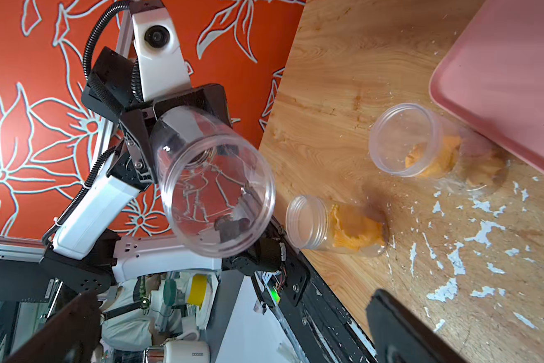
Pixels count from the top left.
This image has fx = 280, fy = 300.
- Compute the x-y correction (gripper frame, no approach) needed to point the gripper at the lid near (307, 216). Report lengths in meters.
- In the tool frame, pointing the fingers straight at the lid near (307, 216) calls for a shift of 0.089 m to the right and 0.141 m down.
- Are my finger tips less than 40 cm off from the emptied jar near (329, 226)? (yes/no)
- yes
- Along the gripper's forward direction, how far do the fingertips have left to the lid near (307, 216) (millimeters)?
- Looks like 214 mm.
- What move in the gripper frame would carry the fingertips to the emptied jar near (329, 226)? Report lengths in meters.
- The hand-frame displacement from the fingertips to the emptied jar near (329, 226) is 0.117 m to the right, 0.151 m down and 0.209 m forward.
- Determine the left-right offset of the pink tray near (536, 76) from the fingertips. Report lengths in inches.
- Something like 11.5 in to the right.
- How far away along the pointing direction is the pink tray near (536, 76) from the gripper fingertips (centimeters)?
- Around 20.9 cm to go.
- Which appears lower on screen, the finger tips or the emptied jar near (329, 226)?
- In the image, the finger tips appear lower than the emptied jar near (329, 226).
